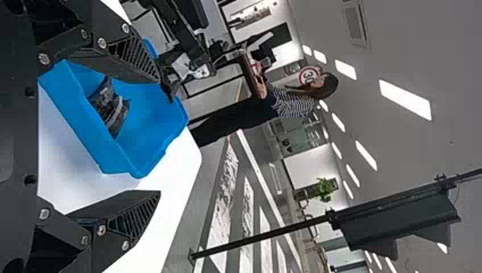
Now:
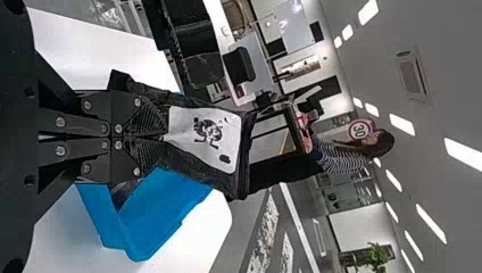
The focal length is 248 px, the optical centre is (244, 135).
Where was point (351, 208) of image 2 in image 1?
[303, 151]
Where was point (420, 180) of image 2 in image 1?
[359, 119]
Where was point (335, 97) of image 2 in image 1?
[286, 45]
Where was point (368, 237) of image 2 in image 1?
[317, 174]
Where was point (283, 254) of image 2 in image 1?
[245, 195]
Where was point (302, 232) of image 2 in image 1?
[260, 175]
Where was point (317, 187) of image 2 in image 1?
[272, 134]
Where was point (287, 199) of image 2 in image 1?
[244, 147]
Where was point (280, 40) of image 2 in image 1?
out of view
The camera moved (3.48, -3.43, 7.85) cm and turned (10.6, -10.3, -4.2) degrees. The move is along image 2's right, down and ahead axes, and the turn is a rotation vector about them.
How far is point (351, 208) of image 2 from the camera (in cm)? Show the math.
Match in image 1: (303, 151)
Lens distortion: small
Without the rotation = (303, 151) rotated by (-10.6, 10.3, 4.2) degrees = (352, 207)
Disparity in x = 352 - 351 = 1 px, too small to triangulate
Depth by eye ~ 637.1 cm
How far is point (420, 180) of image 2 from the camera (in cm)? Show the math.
Match in image 1: (359, 119)
Lens distortion: small
Without the rotation = (359, 119) rotated by (-10.6, 10.3, 4.2) degrees = (419, 177)
Disparity in y = 177 - 180 = -3 px, too small to triangulate
Depth by eye ~ 429.1 cm
